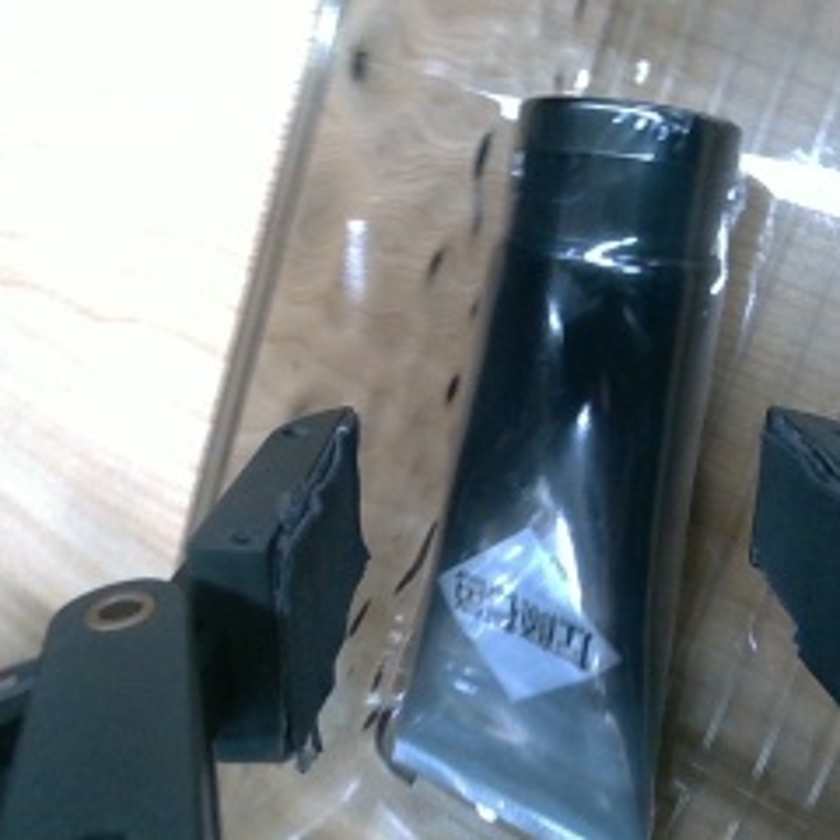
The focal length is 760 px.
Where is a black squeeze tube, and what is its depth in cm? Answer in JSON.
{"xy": [572, 477], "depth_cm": 13.3}
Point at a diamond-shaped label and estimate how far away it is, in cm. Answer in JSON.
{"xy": [512, 593], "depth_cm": 14.3}
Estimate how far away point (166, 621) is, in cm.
6.5
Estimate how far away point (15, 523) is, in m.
0.25
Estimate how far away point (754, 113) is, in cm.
14.3
